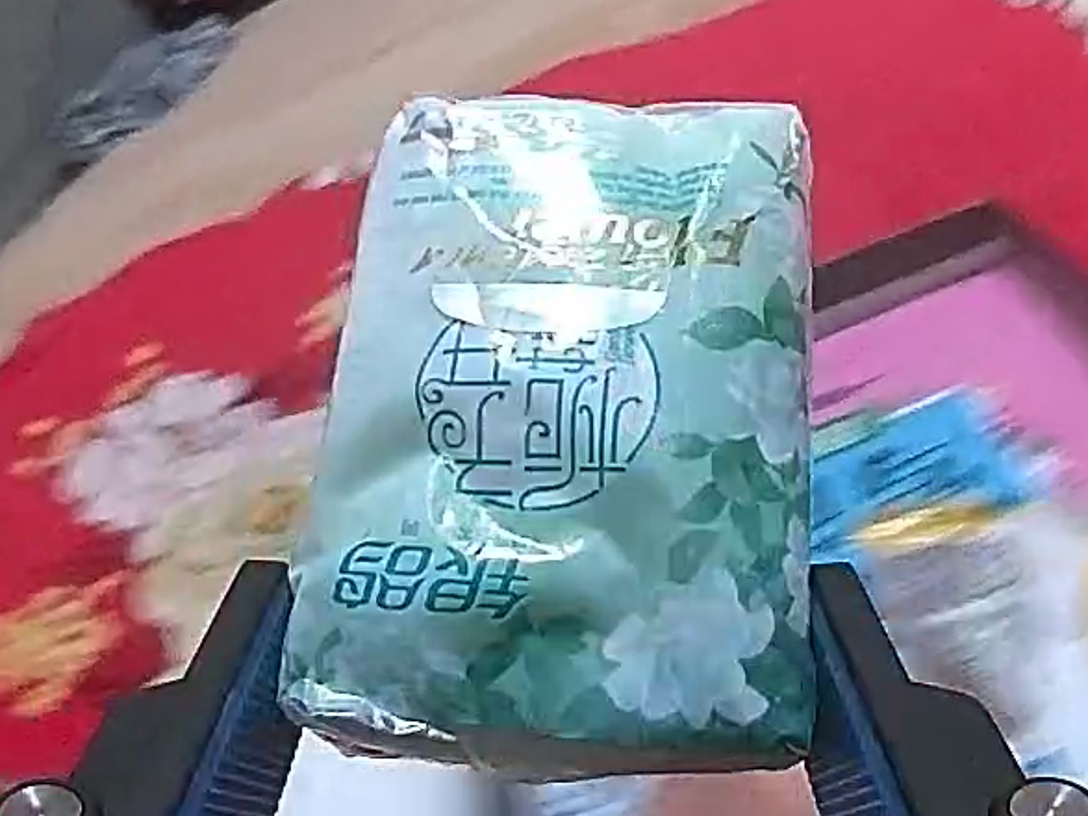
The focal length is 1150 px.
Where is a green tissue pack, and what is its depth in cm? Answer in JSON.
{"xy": [560, 507], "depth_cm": 10.6}
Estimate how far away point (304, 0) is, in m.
1.756
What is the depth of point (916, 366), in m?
0.407
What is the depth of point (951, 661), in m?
0.223
